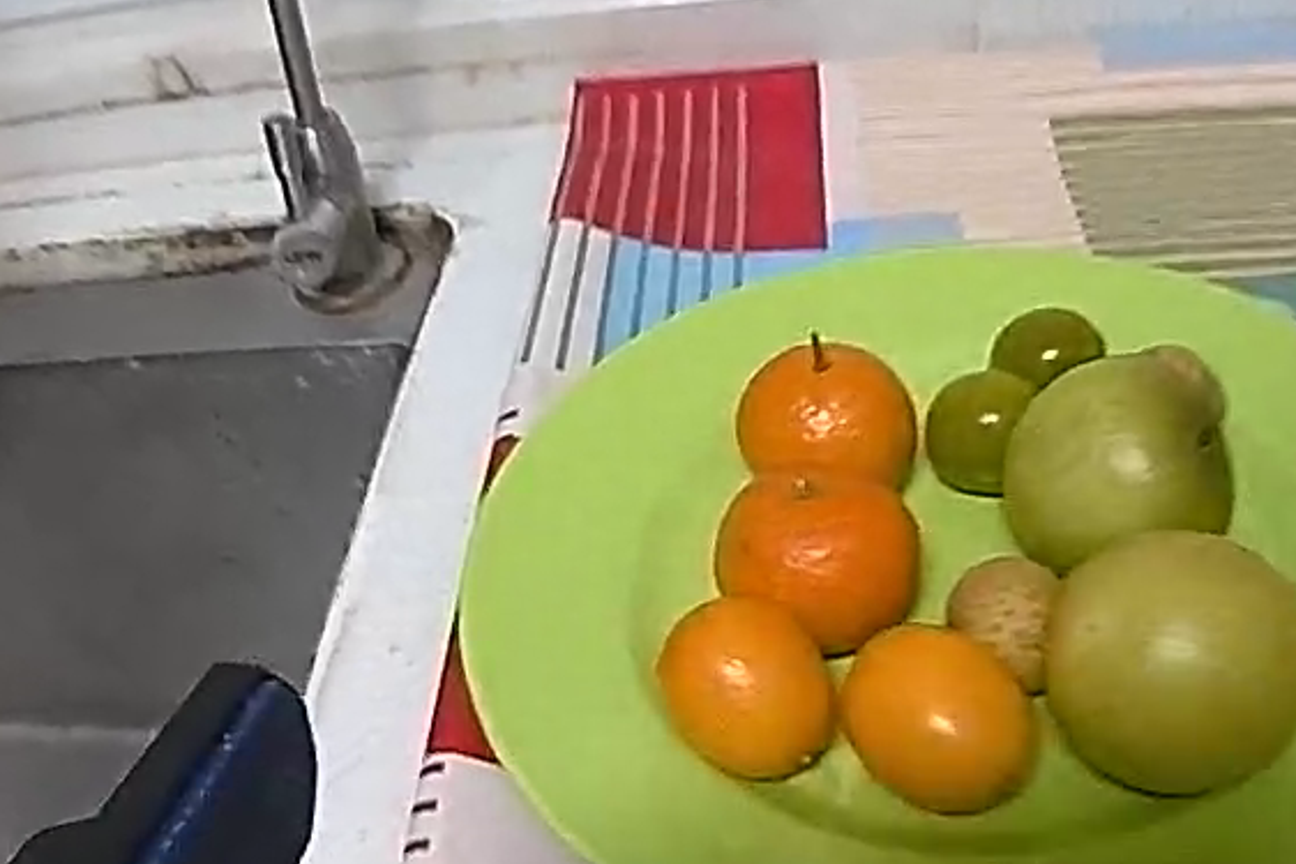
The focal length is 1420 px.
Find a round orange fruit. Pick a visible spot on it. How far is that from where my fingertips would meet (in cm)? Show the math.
Where the fingertips would meet: pixel (845, 658), depth ≈ 13.1 cm
Round orange fruit: pixel (819, 549), depth ≈ 27.4 cm
Ahead = object depth − fingertip depth = 27.4 − 13.1 = 14.3 cm
Right of the fingertips ≈ -0.5 cm
Down from the fingertips ≈ 1.6 cm
Straight-line distance = √(ahead² + right² + down²) = √(14.3² + (-0.5)² + 1.6²) = 14.4 cm
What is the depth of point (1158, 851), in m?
0.23
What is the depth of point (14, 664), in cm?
51.1
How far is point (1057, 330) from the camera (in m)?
0.34
